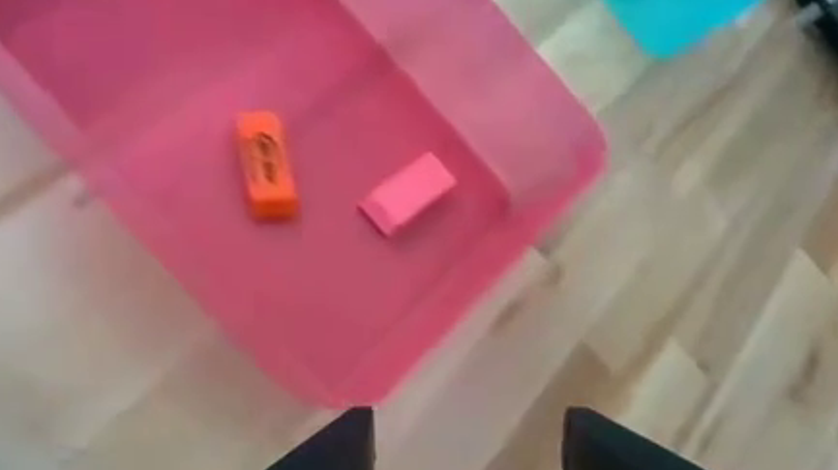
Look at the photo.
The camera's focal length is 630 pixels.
> A curtain drawn sideways across the camera's view hides the pink eraser near (407, 194) sooner than the orange eraser near (260, 165). Was it drawn from the right or left?
Right.
> Filling the blank in 'the pink eraser near (407, 194) is to the ___ of the orange eraser near (260, 165)', which word makes it true, right or left?
Right.
